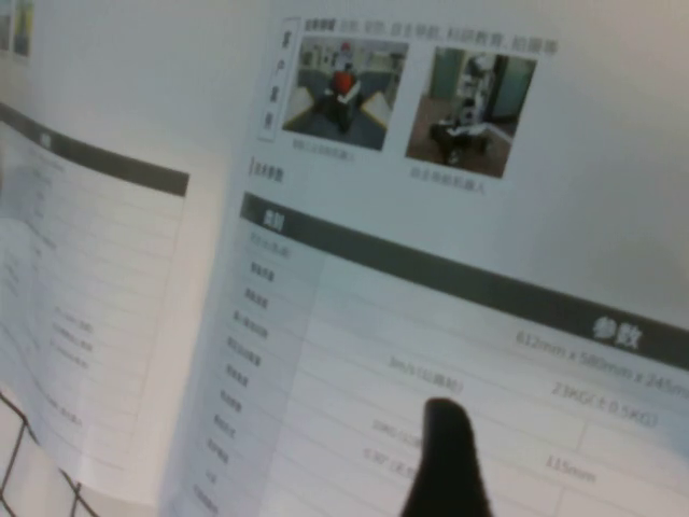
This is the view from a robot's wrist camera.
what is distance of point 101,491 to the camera about 257 mm
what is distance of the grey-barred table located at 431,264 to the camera about 172 mm
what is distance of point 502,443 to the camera about 161 mm
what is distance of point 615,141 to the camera about 146 mm
